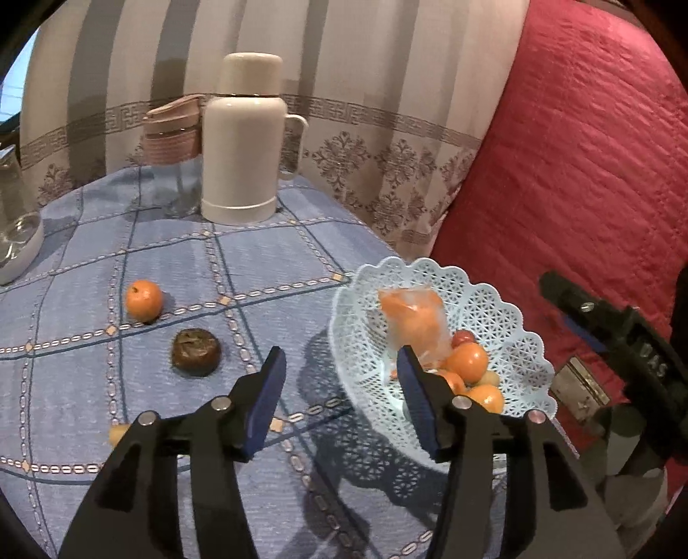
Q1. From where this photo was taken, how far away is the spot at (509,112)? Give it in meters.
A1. 0.732 m.

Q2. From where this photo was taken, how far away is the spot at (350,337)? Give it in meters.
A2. 0.209 m.

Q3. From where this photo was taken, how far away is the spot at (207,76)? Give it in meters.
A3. 0.327 m.

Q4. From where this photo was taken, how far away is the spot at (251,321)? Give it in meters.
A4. 0.231 m.

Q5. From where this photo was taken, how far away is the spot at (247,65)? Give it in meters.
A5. 0.228 m.

